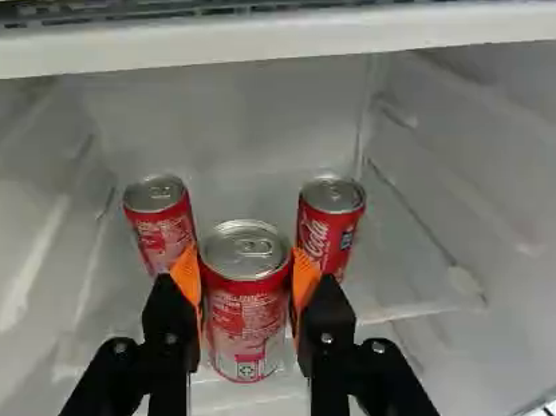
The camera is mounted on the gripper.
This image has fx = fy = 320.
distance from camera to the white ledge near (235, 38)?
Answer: ~135mm
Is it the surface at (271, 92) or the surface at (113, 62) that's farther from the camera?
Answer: The surface at (271, 92)
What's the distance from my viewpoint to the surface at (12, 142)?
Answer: ~224mm
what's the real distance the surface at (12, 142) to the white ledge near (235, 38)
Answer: ~205mm
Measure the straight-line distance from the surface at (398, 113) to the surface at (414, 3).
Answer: ~283mm
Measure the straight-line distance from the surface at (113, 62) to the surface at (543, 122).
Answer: ~285mm
